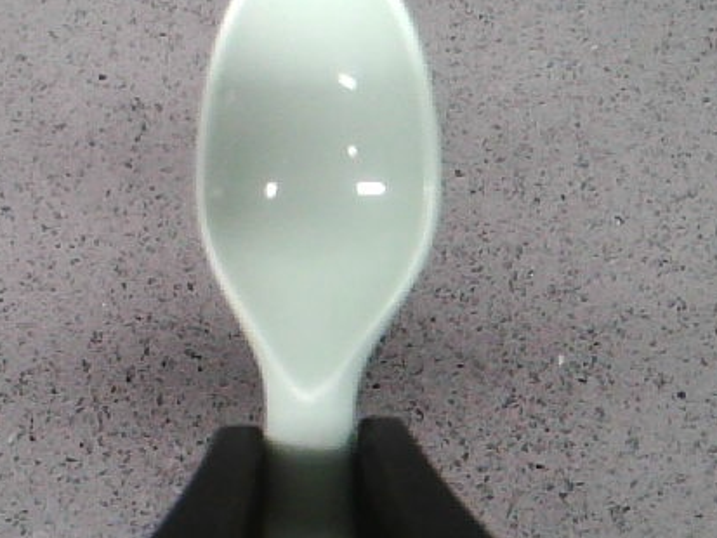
| closer one (point (238, 530), point (577, 301)) | Point (238, 530) |
| depth margin point (631, 347) over point (256, 495) | 0.24 meters |
| point (28, 273) range from camera | 0.32 meters |
| camera range to point (382, 459) | 0.10 meters |
| Euclidean point (256, 495)–point (238, 530) | 0.01 meters |
